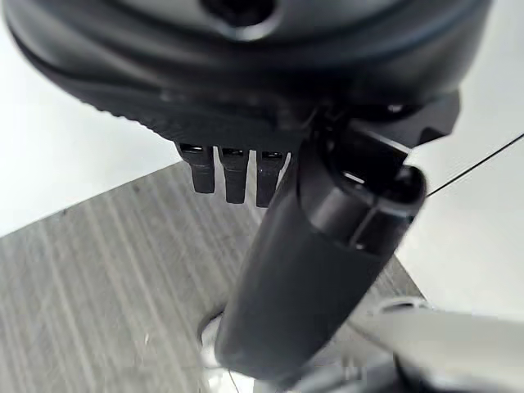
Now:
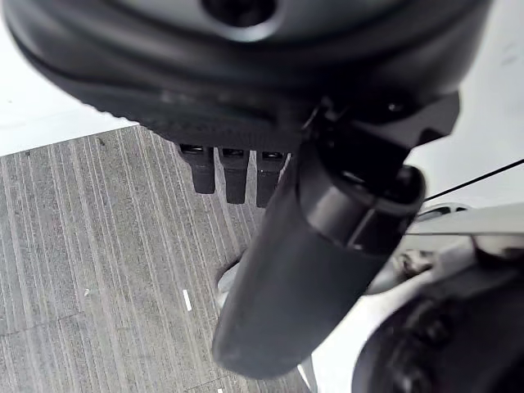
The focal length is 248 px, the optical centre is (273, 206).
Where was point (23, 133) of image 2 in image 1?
[61, 192]
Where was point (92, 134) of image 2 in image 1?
[126, 183]
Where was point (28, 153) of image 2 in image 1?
[64, 212]
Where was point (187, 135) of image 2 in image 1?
on the gripper
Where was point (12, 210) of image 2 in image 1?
[57, 270]
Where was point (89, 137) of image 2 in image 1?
[123, 186]
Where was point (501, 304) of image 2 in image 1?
out of view
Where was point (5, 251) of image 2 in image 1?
[55, 314]
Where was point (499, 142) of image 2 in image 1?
out of view
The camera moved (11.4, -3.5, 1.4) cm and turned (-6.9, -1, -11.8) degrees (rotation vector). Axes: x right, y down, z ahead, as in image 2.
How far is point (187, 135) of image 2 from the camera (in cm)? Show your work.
Same point in image 1: it moves with the camera, so can't triangulate
Depth by eye ≈ 7.5 cm
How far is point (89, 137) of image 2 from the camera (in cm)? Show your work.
Same point in image 1: (123, 186)
Lens distortion: small
Without the rotation = (123, 186) rotated by (6.9, 1, 11.8) degrees = (136, 126)
Shift in x = 136 - 89 = 47 px
Pixels from centre = 136 - 273 = -137 px
Depth = (focal length · move right - pixels from centre · move ahead) / shift = (248 · 11.4 - (-137) · 1.4) / 47 = (2827.2 - (-191.8)) / 47 = 3019 / 47 = 64.2 cm
